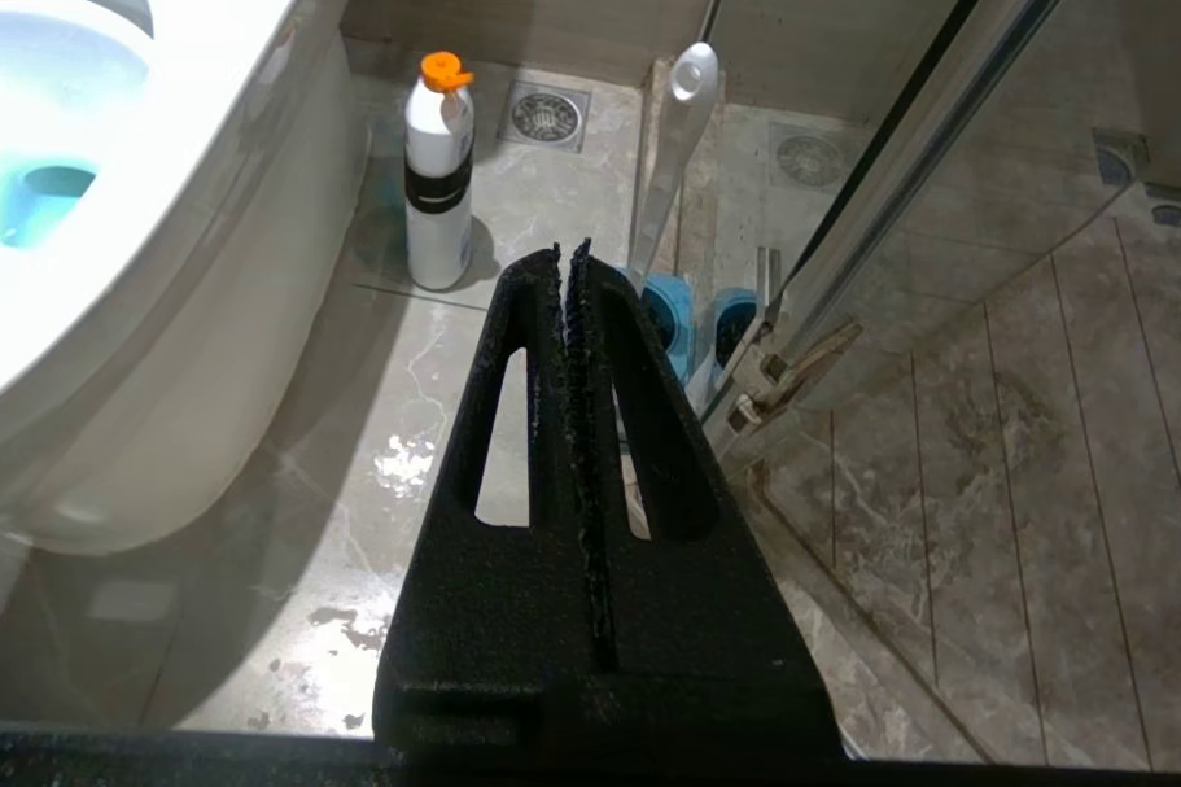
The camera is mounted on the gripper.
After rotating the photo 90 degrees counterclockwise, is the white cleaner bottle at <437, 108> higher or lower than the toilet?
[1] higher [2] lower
[1]
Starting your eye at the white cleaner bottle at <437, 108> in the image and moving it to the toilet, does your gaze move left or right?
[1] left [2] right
[1]
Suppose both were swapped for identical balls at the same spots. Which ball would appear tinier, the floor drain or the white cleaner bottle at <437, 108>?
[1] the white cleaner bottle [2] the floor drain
[2]
